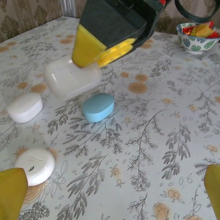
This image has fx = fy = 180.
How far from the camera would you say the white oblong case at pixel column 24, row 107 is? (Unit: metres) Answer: That's 0.29 metres.
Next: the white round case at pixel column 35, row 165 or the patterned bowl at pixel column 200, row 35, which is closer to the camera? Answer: I'd say the white round case.
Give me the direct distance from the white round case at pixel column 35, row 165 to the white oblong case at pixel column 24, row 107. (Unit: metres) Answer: It comes to 0.11 metres.
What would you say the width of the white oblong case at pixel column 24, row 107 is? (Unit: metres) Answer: 0.06 metres
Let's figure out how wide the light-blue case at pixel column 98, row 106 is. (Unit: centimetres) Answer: I'd say 6 centimetres.
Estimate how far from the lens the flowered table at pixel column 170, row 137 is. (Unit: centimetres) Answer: Its depth is about 28 centimetres.
